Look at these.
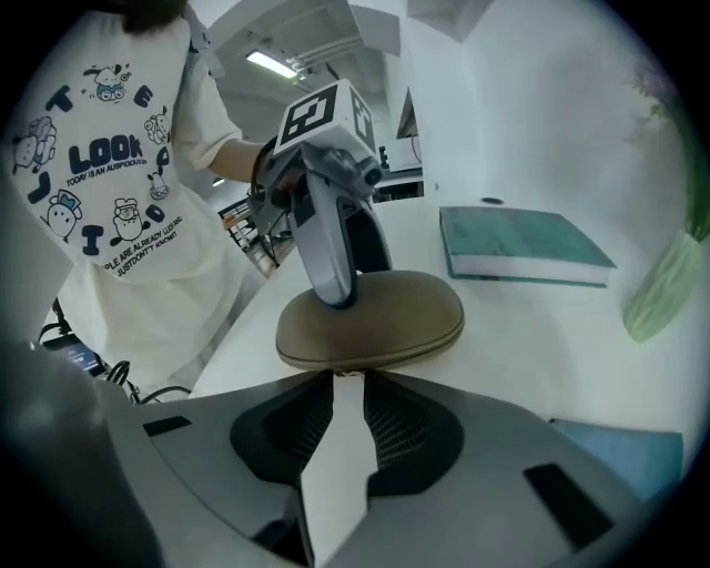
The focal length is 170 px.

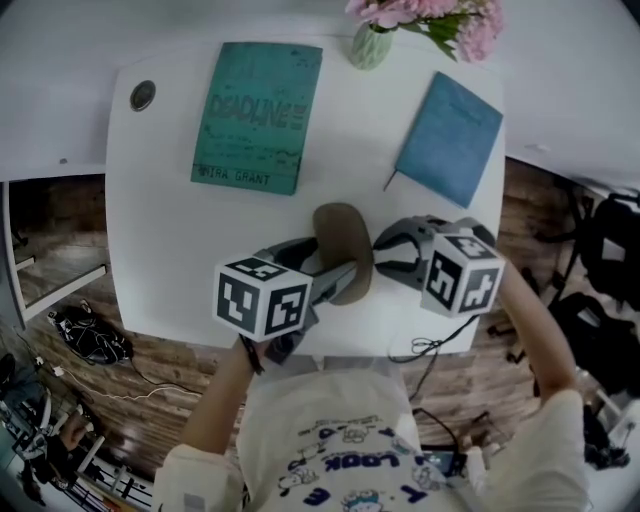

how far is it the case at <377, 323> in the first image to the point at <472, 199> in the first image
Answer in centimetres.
50.0
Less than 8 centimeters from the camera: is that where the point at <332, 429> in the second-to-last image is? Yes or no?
No
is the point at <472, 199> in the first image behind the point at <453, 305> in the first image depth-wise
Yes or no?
Yes
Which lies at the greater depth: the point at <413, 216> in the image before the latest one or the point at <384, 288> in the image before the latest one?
point at <413, 216> in the image before the latest one
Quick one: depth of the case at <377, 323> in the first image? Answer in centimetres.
10.5
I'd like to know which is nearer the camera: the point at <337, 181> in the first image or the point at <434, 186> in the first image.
point at <337, 181> in the first image
